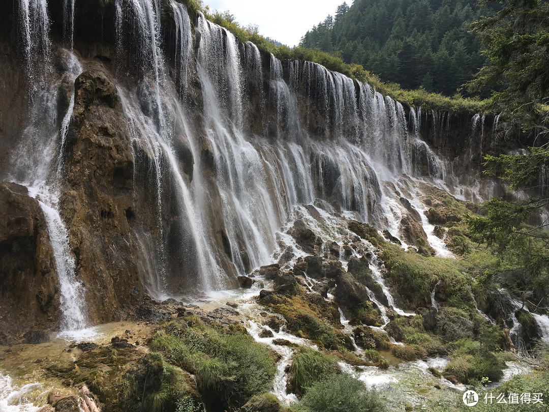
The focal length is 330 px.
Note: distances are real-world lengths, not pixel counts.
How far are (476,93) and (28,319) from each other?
175ft

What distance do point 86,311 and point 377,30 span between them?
68.1 m

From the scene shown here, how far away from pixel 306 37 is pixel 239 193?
56.9 m

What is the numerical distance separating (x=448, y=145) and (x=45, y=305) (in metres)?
35.6

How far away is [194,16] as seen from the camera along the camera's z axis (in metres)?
19.8

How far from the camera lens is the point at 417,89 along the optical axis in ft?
154

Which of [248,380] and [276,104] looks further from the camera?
[276,104]

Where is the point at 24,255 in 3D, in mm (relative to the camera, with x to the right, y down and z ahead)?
(-6814, 1338, 9047)

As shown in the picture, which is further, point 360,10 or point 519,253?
point 360,10

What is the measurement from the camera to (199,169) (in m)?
17.2

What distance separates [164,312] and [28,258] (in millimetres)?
4005

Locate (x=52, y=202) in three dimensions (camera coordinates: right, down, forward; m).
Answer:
(-7.00, -0.10, 10.46)

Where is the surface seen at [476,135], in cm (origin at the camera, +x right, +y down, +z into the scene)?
(2001, -702, 3284)

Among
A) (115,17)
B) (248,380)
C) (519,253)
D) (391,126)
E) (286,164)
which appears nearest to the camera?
(248,380)

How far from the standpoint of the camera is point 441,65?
152 ft

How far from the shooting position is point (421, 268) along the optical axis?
16.4 meters

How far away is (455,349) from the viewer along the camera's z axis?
11445mm

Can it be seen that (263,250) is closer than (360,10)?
Yes

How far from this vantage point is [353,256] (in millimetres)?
16422

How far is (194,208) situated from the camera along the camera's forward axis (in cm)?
1537

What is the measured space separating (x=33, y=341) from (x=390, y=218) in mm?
22094

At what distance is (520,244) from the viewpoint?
8.93 meters

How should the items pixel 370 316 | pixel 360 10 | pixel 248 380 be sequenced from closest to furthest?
pixel 248 380, pixel 370 316, pixel 360 10
